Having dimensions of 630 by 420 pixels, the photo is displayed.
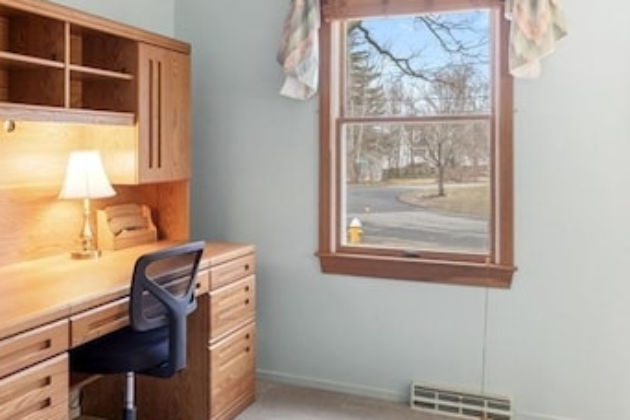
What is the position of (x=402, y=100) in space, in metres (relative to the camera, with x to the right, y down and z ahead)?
(0.47, -0.58, 3.19)

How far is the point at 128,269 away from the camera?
8.49 ft

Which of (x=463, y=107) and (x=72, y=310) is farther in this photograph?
(x=463, y=107)

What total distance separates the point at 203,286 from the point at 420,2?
69.4 inches

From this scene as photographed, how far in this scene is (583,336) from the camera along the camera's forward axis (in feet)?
9.27

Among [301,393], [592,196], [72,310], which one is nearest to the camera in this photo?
[72,310]

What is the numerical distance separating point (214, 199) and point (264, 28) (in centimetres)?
102

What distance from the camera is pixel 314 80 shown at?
3.16 metres

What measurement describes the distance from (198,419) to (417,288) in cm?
125

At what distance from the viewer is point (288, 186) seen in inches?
133

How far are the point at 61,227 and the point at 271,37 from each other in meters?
1.50

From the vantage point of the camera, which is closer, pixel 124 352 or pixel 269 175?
pixel 124 352

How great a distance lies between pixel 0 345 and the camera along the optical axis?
1739 millimetres

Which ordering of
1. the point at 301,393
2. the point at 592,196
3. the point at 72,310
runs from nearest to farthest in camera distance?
the point at 72,310 → the point at 592,196 → the point at 301,393

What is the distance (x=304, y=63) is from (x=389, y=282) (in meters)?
1.23

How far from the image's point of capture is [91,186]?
2777 mm

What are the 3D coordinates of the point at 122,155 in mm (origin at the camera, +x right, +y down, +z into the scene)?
(-940, -266, 2985)

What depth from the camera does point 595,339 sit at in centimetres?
281

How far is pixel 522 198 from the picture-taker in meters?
2.90

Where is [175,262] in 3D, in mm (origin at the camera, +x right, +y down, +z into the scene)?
(-524, 198, 2296)

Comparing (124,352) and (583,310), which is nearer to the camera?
(124,352)

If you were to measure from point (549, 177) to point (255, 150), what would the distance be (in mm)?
1595

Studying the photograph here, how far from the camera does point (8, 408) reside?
1.76 metres
